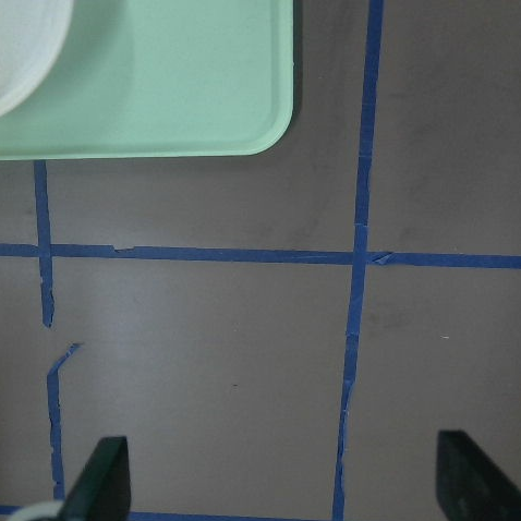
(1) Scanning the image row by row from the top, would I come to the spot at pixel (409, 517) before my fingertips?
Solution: No.
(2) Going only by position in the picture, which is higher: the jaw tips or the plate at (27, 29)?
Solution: The plate at (27, 29).
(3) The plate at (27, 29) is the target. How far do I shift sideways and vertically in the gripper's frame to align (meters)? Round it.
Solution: Left 0.16 m; up 0.20 m.
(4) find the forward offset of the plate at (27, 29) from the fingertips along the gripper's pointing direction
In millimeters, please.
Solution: 214 mm.
